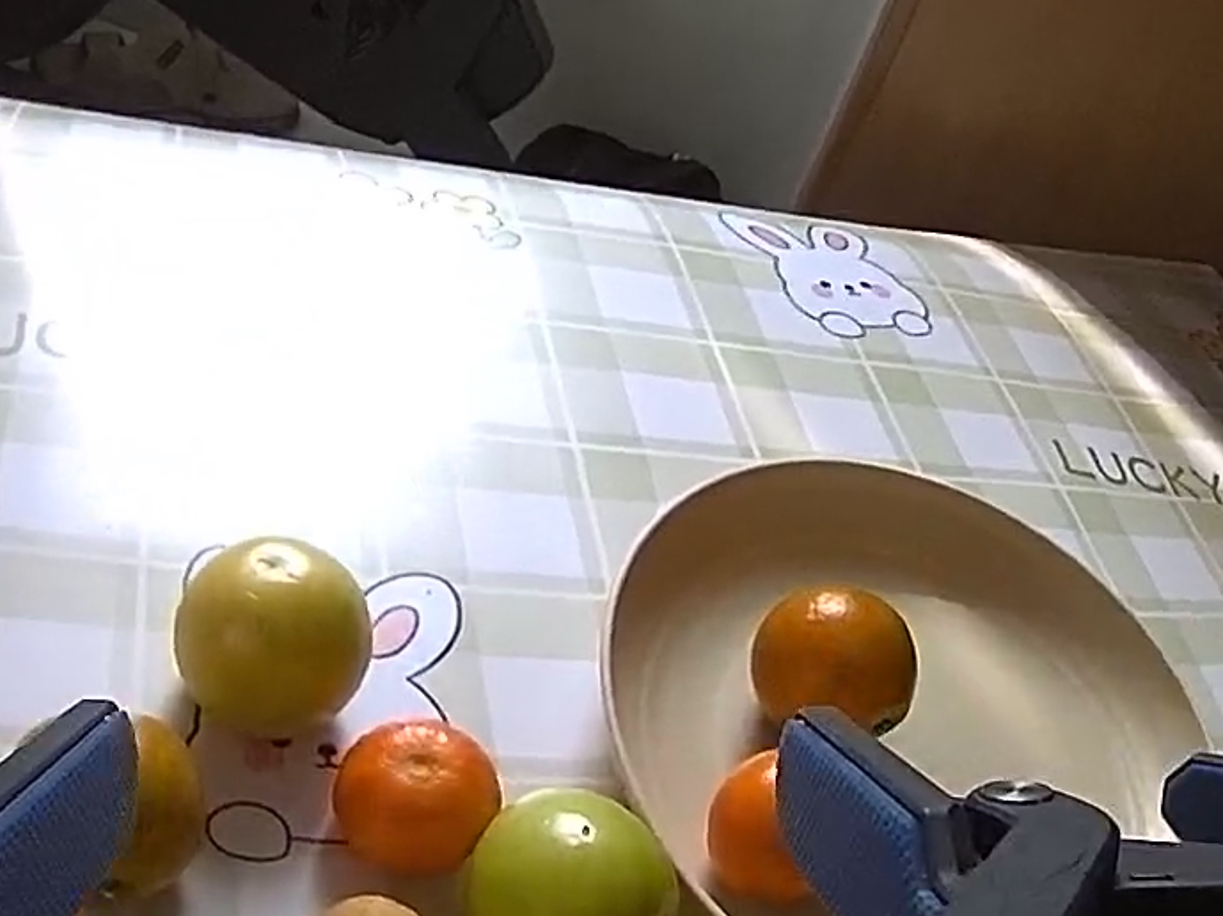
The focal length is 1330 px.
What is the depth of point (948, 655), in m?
0.372
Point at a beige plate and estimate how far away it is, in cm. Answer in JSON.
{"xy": [1037, 675], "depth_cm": 37.2}
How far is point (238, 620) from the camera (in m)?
0.283
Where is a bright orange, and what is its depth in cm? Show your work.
Pixel: (416, 787)
Edges: (368, 860), (457, 729)
Apparent size = sqrt((457 - 368)**2 + (860 - 729)**2) = 158 px
Actual size ~ 3.4 cm
Distance from the camera = focal length * actual size / apparent size = 1330 * 3.4 / 158 = 28.6 cm
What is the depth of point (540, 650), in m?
0.345
